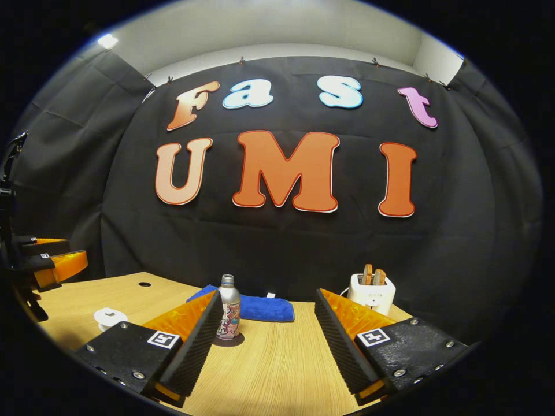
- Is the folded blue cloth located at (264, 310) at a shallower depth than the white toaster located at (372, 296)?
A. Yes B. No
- B
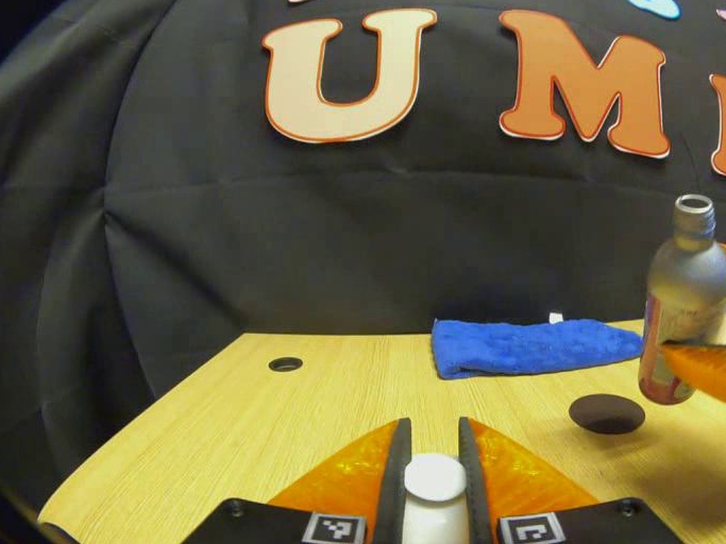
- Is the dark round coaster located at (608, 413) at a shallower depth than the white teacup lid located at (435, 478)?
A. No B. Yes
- A
